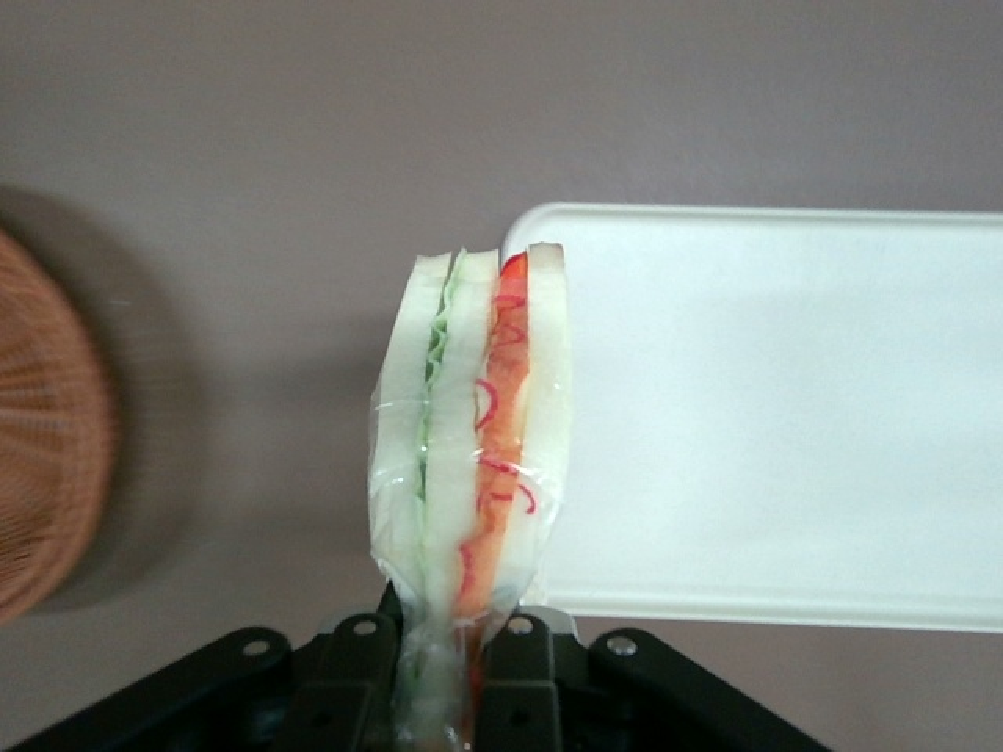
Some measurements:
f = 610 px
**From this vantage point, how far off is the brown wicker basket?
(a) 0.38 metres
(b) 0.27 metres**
(a)

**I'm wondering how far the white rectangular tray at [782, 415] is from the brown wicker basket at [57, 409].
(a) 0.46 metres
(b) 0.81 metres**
(a)

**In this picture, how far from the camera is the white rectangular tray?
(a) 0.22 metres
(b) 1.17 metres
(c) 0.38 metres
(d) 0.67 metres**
(c)

